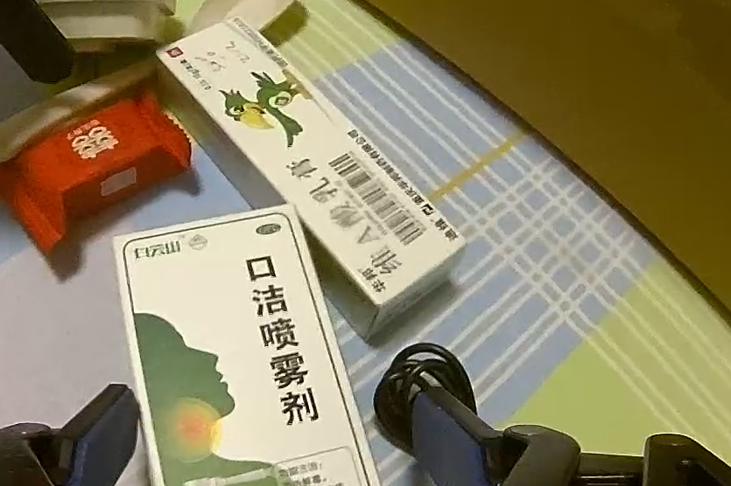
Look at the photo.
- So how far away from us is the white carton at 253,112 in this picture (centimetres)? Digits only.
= 21.8
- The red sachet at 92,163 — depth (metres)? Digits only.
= 0.207
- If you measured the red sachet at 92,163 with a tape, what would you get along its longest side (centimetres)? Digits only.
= 6.3
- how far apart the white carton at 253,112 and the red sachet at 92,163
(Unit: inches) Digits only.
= 2.2
